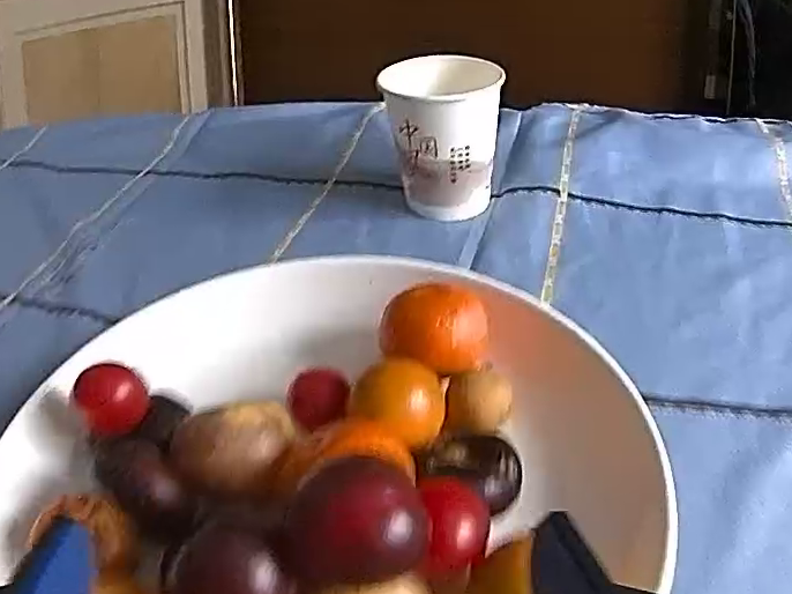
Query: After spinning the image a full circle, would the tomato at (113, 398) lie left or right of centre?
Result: Left
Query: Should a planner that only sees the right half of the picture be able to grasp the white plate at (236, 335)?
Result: No
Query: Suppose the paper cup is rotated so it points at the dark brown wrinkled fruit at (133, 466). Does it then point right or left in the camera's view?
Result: Left
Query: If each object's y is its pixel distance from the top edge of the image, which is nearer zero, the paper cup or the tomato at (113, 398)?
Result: The paper cup
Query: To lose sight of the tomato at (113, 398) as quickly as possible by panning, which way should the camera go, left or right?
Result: Right
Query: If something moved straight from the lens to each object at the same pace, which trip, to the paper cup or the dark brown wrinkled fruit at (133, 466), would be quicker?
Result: The dark brown wrinkled fruit
